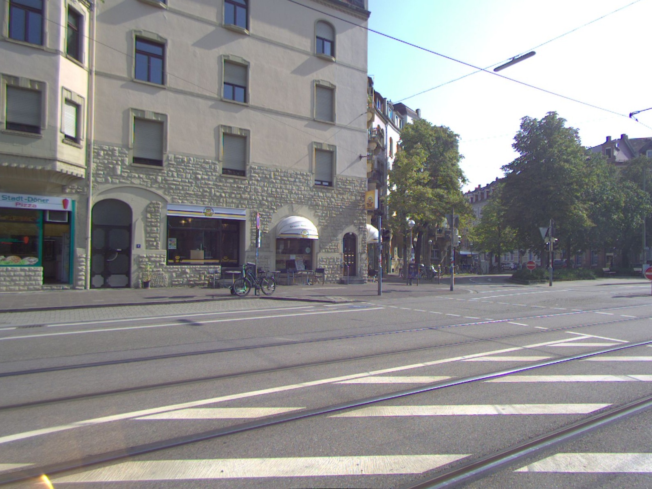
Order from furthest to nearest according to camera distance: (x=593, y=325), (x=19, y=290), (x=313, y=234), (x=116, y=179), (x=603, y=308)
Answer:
(x=313, y=234), (x=116, y=179), (x=19, y=290), (x=603, y=308), (x=593, y=325)

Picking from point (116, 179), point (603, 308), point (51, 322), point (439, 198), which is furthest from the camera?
point (439, 198)

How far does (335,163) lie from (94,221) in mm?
12030

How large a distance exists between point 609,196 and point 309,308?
107ft

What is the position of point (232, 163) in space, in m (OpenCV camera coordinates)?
(-4.54, -3.77, 19.67)

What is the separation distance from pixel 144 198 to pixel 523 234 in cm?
3097

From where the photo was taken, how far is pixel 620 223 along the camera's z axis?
37010 mm

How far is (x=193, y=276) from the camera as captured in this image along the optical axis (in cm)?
1837

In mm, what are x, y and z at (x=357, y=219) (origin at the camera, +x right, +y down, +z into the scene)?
(1846, -1360, 23091)

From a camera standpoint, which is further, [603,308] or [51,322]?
[603,308]

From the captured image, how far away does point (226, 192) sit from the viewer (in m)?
19.2

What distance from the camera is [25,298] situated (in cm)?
1273

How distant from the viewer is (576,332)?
757cm

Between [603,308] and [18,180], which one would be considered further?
[18,180]

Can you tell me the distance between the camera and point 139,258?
17.2 meters

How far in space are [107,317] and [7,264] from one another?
7260mm

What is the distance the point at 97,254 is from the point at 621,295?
2138cm

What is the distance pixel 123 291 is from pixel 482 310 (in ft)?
41.1

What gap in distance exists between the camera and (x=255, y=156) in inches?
790

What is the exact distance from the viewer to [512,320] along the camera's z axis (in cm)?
917

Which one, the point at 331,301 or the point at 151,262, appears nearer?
the point at 331,301

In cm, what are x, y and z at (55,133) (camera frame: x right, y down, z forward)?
(-996, -393, 1507)

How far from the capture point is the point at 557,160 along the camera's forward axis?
30612mm
